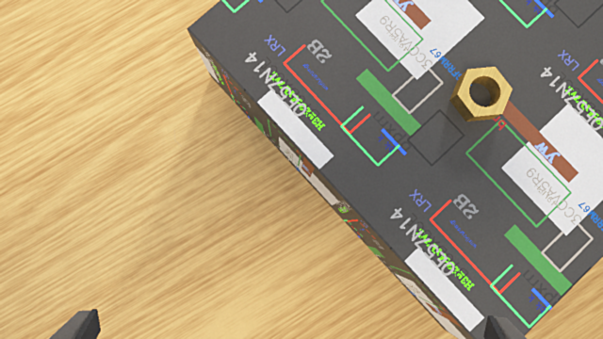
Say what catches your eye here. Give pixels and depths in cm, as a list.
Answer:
- box (414, 151): 20.8 cm
- nut (493, 87): 20.7 cm

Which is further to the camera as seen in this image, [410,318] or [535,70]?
[410,318]

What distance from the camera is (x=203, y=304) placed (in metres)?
0.268

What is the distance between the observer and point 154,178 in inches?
10.81

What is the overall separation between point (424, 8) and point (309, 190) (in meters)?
0.111

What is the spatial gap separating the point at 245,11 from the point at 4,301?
0.642 ft

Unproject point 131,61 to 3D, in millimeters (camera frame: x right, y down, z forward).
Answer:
(-94, -60, 281)

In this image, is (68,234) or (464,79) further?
(68,234)

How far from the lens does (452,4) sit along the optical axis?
0.708 ft

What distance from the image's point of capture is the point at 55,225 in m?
0.270

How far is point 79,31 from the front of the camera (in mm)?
282

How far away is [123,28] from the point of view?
283 mm

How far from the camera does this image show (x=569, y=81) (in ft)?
0.700

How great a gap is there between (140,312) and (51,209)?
2.87 inches

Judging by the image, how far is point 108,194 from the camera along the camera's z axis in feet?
0.895

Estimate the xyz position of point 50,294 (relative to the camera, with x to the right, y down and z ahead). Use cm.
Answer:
(-13.1, 6.5, 26.6)

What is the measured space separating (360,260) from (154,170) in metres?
0.121

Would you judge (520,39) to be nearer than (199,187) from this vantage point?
Yes
